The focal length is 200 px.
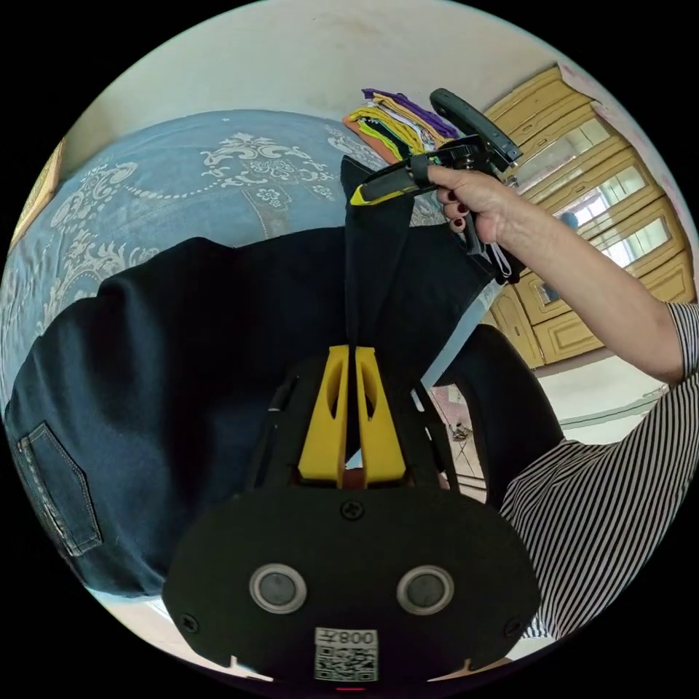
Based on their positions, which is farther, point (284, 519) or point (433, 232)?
point (433, 232)

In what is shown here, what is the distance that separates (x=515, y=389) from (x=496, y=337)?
6.09 inches

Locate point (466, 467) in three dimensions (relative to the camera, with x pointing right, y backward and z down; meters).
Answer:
(0.855, -1.259, 0.822)

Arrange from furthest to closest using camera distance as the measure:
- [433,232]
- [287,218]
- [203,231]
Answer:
[433,232] > [287,218] > [203,231]

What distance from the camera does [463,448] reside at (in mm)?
1263

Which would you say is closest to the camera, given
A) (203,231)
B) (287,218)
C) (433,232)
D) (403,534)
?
(403,534)

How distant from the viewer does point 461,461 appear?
124.3cm

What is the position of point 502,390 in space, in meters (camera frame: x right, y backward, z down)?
(0.388, -0.442, 0.087)

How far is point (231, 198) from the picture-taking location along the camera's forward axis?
26.7 cm

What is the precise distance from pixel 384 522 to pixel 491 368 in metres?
0.561

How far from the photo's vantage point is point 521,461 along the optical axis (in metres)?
0.338

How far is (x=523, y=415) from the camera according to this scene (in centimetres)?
38.7

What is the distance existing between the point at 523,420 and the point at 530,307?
5.296ft

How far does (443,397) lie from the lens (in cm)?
126.6

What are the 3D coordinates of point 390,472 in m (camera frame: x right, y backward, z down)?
(0.013, -0.063, 0.040)

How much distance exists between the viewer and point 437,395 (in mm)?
1250

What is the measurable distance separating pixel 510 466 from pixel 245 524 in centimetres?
55.9

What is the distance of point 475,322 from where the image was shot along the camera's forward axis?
1.641 feet

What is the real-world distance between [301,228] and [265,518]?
39.0 centimetres

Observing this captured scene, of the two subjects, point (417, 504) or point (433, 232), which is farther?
point (433, 232)

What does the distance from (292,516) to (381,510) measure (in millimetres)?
25

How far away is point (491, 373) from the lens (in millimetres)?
469

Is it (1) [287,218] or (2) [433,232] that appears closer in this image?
(1) [287,218]
